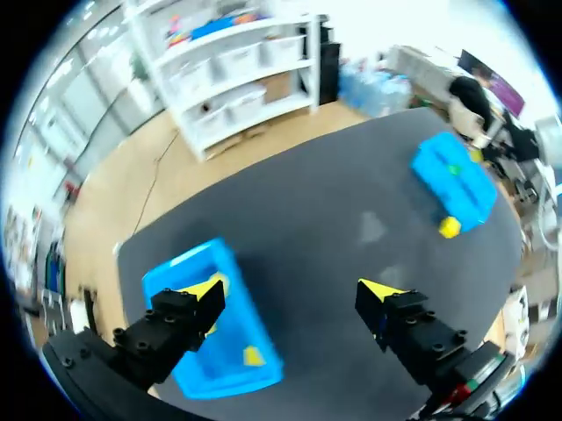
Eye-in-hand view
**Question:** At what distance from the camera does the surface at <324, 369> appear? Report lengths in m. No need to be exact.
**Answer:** 0.22 m

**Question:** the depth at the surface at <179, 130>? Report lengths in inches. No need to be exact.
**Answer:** 66 in

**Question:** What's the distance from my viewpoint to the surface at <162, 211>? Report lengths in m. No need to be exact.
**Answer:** 1.25 m

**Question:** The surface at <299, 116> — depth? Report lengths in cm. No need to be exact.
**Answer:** 157 cm

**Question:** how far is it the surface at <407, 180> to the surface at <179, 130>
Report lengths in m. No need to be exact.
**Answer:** 2.19 m

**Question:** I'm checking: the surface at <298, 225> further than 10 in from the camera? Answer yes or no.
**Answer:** yes

